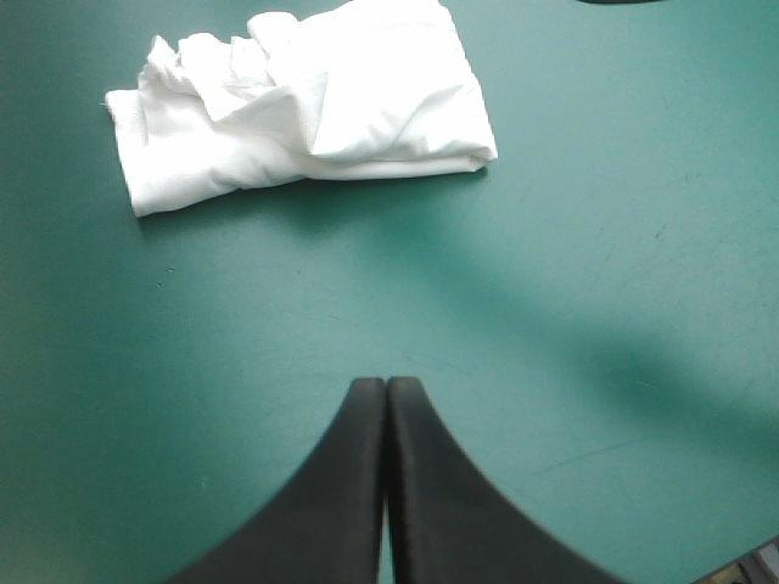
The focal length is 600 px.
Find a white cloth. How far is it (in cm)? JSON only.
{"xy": [363, 90], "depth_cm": 42.5}
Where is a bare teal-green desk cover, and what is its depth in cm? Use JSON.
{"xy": [577, 295], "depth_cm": 45.1}
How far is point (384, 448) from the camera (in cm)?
9.5
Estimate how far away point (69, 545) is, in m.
0.34
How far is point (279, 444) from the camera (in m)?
0.38
